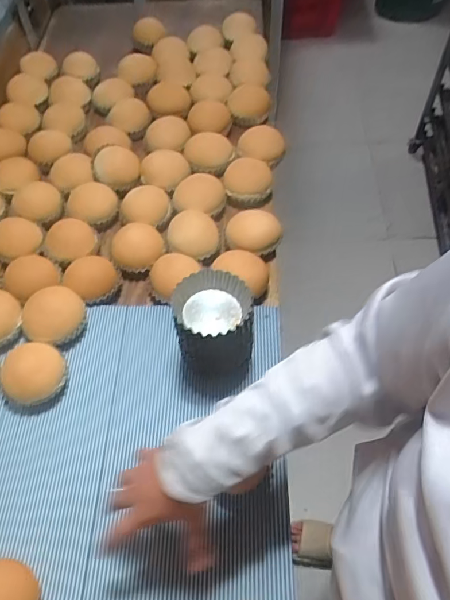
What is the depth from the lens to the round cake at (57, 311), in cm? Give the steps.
Edges: (21, 316), (86, 316)
Actual size across the view ~ 10.1 cm
Apparent size = 86 - 21 = 65 px
Focal length ~ 450 px
Depth = focal length * actual size / apparent size = 450 * 10.1 / 65 = 69.9 cm
